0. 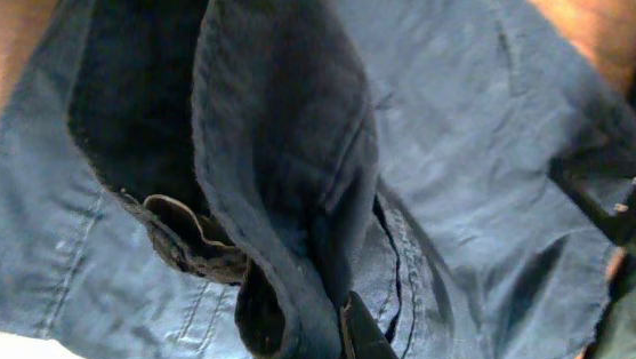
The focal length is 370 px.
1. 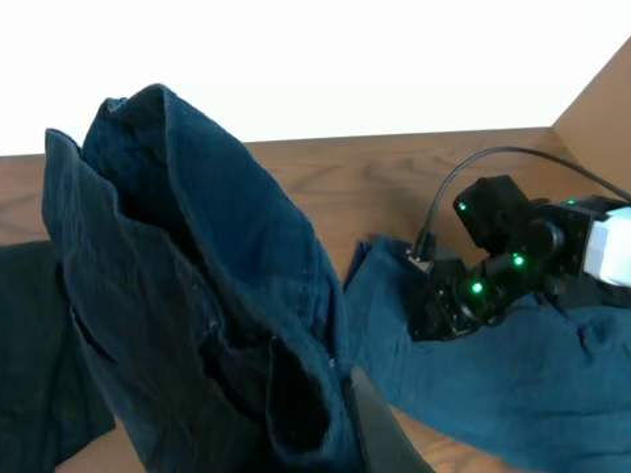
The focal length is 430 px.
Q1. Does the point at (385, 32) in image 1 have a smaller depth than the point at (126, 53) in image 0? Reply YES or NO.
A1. NO

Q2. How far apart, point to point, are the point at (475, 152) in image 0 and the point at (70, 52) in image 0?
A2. 0.222 m

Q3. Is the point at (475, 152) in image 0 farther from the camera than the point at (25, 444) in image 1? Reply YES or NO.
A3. NO

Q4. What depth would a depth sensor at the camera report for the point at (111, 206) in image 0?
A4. 0.154 m

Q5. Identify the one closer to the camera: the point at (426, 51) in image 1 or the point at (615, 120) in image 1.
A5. the point at (426, 51) in image 1

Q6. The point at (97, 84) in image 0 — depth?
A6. 0.143 m

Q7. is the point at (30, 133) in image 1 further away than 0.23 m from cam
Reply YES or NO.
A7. YES

